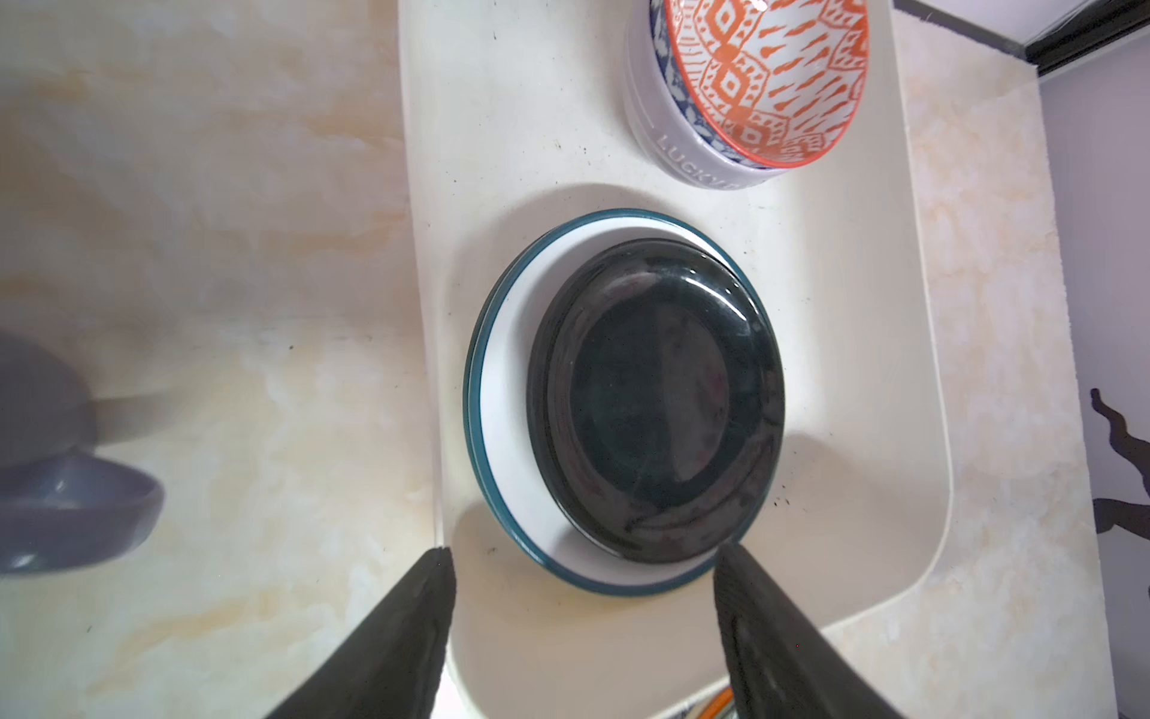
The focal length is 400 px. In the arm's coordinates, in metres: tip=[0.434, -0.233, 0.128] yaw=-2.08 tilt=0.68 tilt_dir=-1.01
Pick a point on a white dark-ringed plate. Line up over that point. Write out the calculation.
White dark-ringed plate: pixel (504, 436)
Going straight down, the gripper lands at: (500, 491)
Offset right in the image: about 0.001 m
Offset up in the image: about 0.022 m
Image right, in the arm's axes = (cos(yaw), sin(yaw)) = (cos(-2.08), sin(-2.08)) = (-0.487, -0.873)
Image up, in the arm's axes = (-sin(yaw), cos(yaw)) = (0.873, -0.487)
Move = offset right * image right + offset up * image up = 0.001 * (-0.487, -0.873) + 0.022 * (0.873, -0.487) = (0.019, -0.012) m
Goal = tip + move = (0.434, -0.233) + (0.019, -0.012) = (0.453, -0.245) m
Distance to move = sqrt(0.019^2 + (-0.012)^2) = 0.022 m
Lined up before moving (within 0.02 m)? 0.022 >= 0.02, so no
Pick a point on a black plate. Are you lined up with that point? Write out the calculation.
Black plate: pixel (653, 399)
Going straight down, the gripper lands at: (500, 491)
Offset right in the image: about 0.086 m
Offset up in the image: about 0.037 m
Image right, in the arm's axes = (cos(yaw), sin(yaw)) = (cos(-2.08), sin(-2.08)) = (-0.487, -0.873)
Image up, in the arm's axes = (-sin(yaw), cos(yaw)) = (0.873, -0.487)
Move = offset right * image right + offset up * image up = 0.086 * (-0.487, -0.873) + 0.037 * (0.873, -0.487) = (-0.010, -0.093) m
Goal = tip + move = (0.434, -0.233) + (-0.010, -0.093) = (0.424, -0.326) m
Distance to move = sqrt((-0.010)^2 + (-0.093)^2) = 0.094 m
Lined up (within 0.02 m)? 0.094 >= 0.02, so no
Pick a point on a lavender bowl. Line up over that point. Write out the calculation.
Lavender bowl: pixel (678, 156)
Going straight down, the gripper lands at: (500, 491)
Offset right in the image: about 0.079 m
Offset up in the image: about 0.150 m
Image right, in the arm's axes = (cos(yaw), sin(yaw)) = (cos(-2.08), sin(-2.08)) = (-0.487, -0.873)
Image up, in the arm's axes = (-sin(yaw), cos(yaw)) = (0.873, -0.487)
Move = offset right * image right + offset up * image up = 0.079 * (-0.487, -0.873) + 0.150 * (0.873, -0.487) = (0.092, -0.142) m
Goal = tip + move = (0.434, -0.233) + (0.092, -0.142) = (0.526, -0.375) m
Distance to move = sqrt(0.092^2 + (-0.142)^2) = 0.169 m
Lined up before moving (within 0.02 m)? 0.169 >= 0.02, so no
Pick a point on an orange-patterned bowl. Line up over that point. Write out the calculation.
Orange-patterned bowl: pixel (771, 75)
Going straight down, the gripper lands at: (500, 491)
Offset right in the image: about 0.147 m
Offset up in the image: about 0.212 m
Image right, in the arm's axes = (cos(yaw), sin(yaw)) = (cos(-2.08), sin(-2.08)) = (-0.487, -0.873)
Image up, in the arm's axes = (-sin(yaw), cos(yaw)) = (0.873, -0.487)
Move = offset right * image right + offset up * image up = 0.147 * (-0.487, -0.873) + 0.212 * (0.873, -0.487) = (0.113, -0.232) m
Goal = tip + move = (0.434, -0.233) + (0.113, -0.232) = (0.547, -0.465) m
Distance to move = sqrt(0.113^2 + (-0.232)^2) = 0.258 m
Lined up before moving (within 0.02 m)? 0.258 >= 0.02, so no
